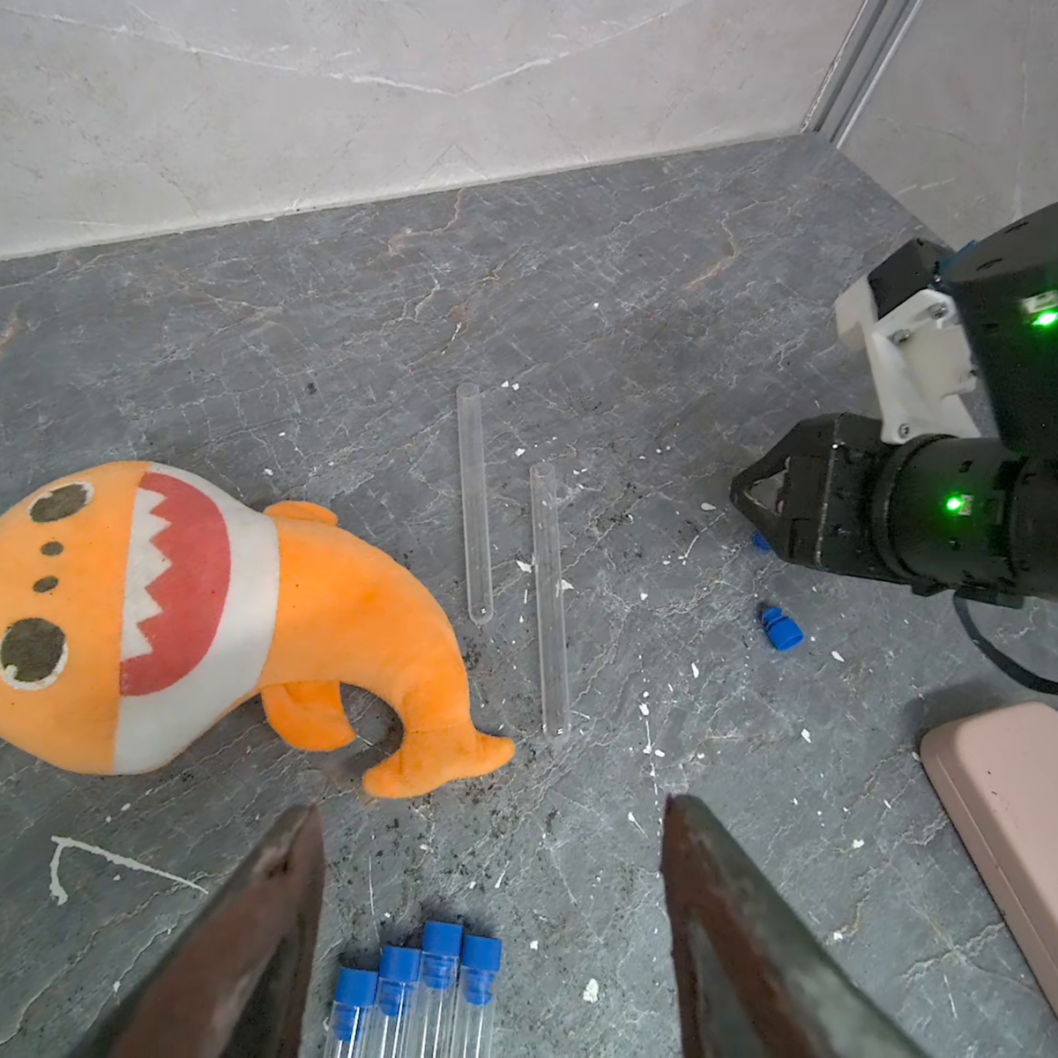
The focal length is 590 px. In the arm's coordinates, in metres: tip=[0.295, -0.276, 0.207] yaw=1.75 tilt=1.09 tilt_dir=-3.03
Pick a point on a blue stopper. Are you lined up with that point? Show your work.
Blue stopper: at (442, 944)
Where the gripper would land if it went straight down: (440, 909)
Error right in the image ≈ 0.000 m
Error up in the image ≈ -0.011 m
Image right, in the arm's axes = (cos(yaw), sin(yaw)) = (cos(1.75), sin(1.75)) = (-0.178, 0.984)
Image up, in the arm's axes = (-sin(yaw), cos(yaw)) = (-0.984, -0.178)
Move = error right × image right + error up × image up = 0.000 × (-0.178, 0.984) + (-0.011) × (-0.984, -0.178) = (0.011, 0.002) m
New position = tip + move = (0.295, -0.276) + (0.011, 0.002) = (0.306, -0.274) m
Distance to move = √(0.011² + 0.002²) = 0.011 m
Lined up (within 0.02 m)? 0.011 < 0.02, so yes
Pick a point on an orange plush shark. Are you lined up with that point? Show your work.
Orange plush shark: at (160, 622)
Where the gripper would land if it went straight down: (440, 909)
Error right in the image ≈ -0.111 m
Error up in the image ≈ 0.081 m
Image right, in the arm's axes = (cos(yaw), sin(yaw)) = (cos(1.75), sin(1.75)) = (-0.178, 0.984)
Image up, in the arm's axes = (-sin(yaw), cos(yaw)) = (-0.984, -0.178)
Move = error right × image right + error up × image up = -0.111 × (-0.178, 0.984) + 0.081 × (-0.984, -0.178) = (-0.060, -0.124) m
New position = tip + move = (0.295, -0.276) + (-0.060, -0.124) = (0.235, -0.400) m
Distance to move = √((-0.060)² + (-0.124)²) = 0.138 m
Lined up (within 0.02 m)? 0.138 ≥ 0.02, so no
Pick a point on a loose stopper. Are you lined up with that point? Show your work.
Loose stopper: at (779, 627)
Where the gripper would land if it went straight down: (440, 909)
Error right in the image ≈ 0.178 m
Error up in the image ≈ 0.121 m
Image right, in the arm's axes = (cos(yaw), sin(yaw)) = (cos(1.75), sin(1.75)) = (-0.178, 0.984)
Image up, in the arm's axes = (-sin(yaw), cos(yaw)) = (-0.984, -0.178)
Move = error right × image right + error up × image up = 0.178 × (-0.178, 0.984) + 0.121 × (-0.984, -0.178) = (-0.151, 0.154) m
New position = tip + move = (0.295, -0.276) + (-0.151, 0.154) = (0.144, -0.122) m
Distance to move = √((-0.151)² + 0.154²) = 0.216 m
Lined up (within 0.02 m)? 0.216 ≥ 0.02, so no
